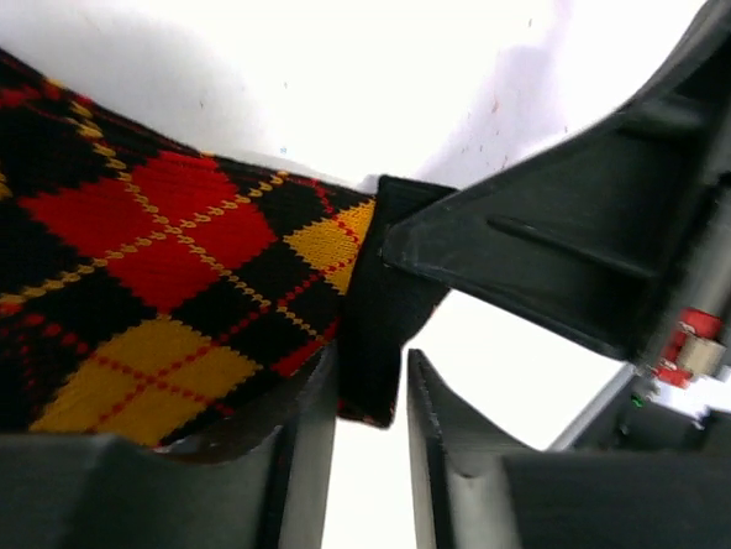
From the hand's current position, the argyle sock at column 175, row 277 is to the left.
